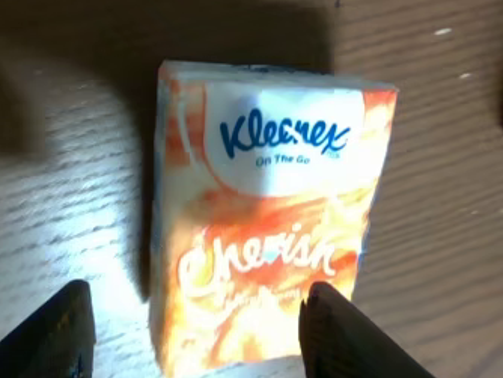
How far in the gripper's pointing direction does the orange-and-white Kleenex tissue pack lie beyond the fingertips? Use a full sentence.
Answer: In the gripper's forward direction, the gap from the tips to the orange-and-white Kleenex tissue pack measures 1.8 centimeters.
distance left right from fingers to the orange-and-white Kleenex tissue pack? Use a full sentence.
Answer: I need to move sideways to line up with the orange-and-white Kleenex tissue pack, and the move is 1.7 centimeters to the right.
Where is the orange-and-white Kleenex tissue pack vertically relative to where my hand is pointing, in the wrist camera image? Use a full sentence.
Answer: Seen from the wrist camera, the orange-and-white Kleenex tissue pack sits off the gripper axis vertically, at 2.9 centimeters up.
